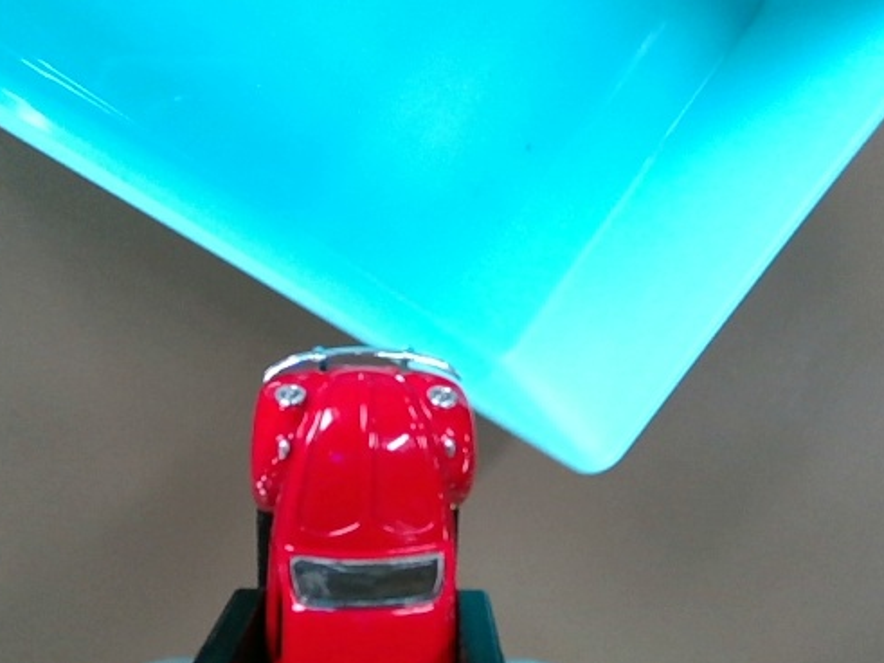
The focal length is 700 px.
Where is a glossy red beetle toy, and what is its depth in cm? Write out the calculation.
Location: (362, 431)
Endpoints: (263, 574), (454, 574)
Size in the image = 454 − 263 = 191 px
True size ≈ 3.7 cm
Distance from the camera = focal length × true size / size in the image = 700 × 3.7 / 191 = 13.6 cm
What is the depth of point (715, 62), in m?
0.293
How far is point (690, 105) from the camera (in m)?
0.297
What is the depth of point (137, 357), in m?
0.289
